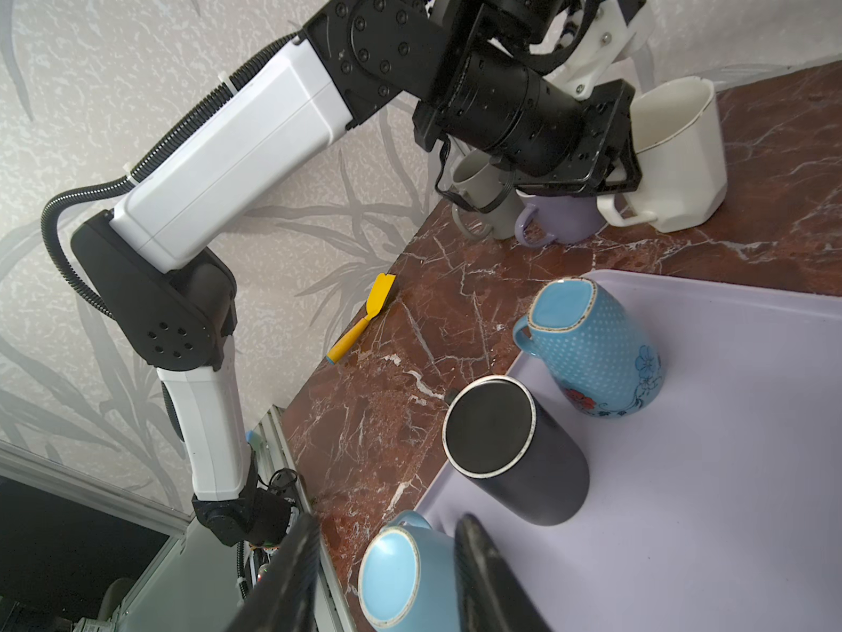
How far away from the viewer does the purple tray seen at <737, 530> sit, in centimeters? approximately 22.3 cm
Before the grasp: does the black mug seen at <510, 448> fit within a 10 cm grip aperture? yep
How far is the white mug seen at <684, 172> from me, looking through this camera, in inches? approximately 12.3 in
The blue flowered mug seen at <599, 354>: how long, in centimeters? approximately 11.9 cm
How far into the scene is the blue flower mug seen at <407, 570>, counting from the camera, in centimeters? approximately 24.5 cm
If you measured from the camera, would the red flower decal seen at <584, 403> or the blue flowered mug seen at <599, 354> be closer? the blue flowered mug
